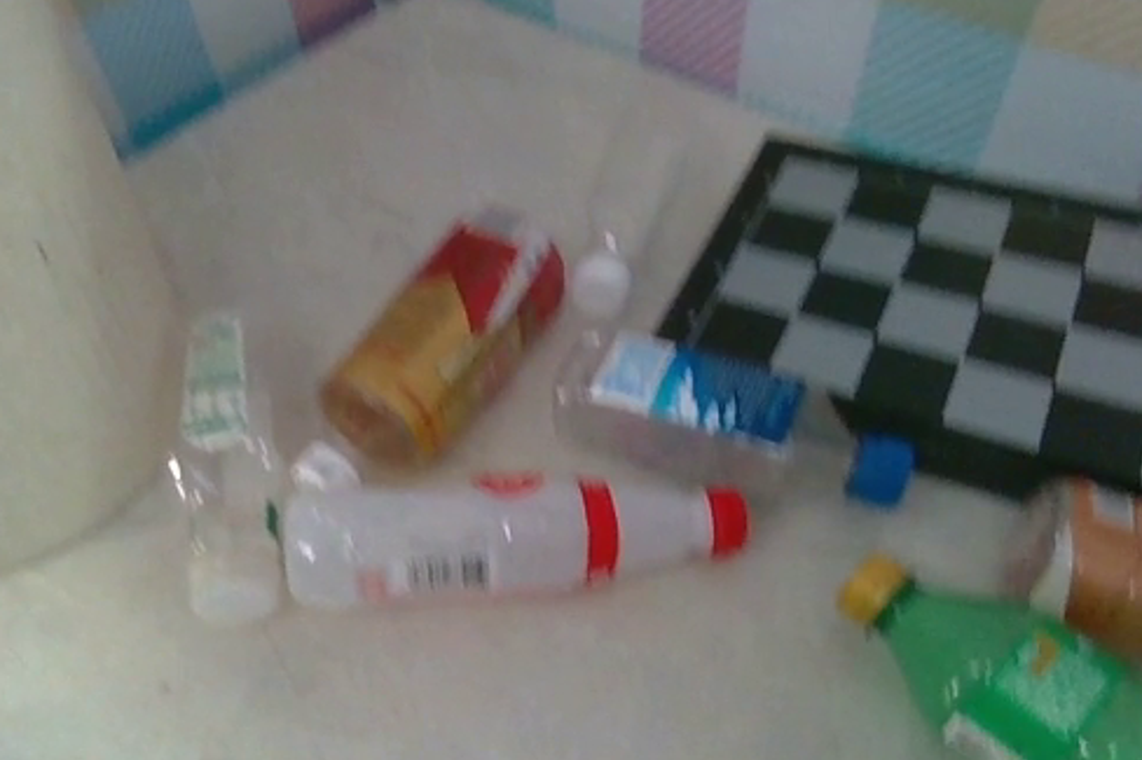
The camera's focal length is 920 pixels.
If the green label near (216, 377) started tipping sideways toward the red cap near (731, 522), which side of the green label near (216, 377), left or right as the camera sees it, would need a brace?
Answer:
right
If the arm was aimed at the red cap near (731, 522) but stopped at the red label near (445, 361), on which side of its target did it miss, left or right?
Answer:
left
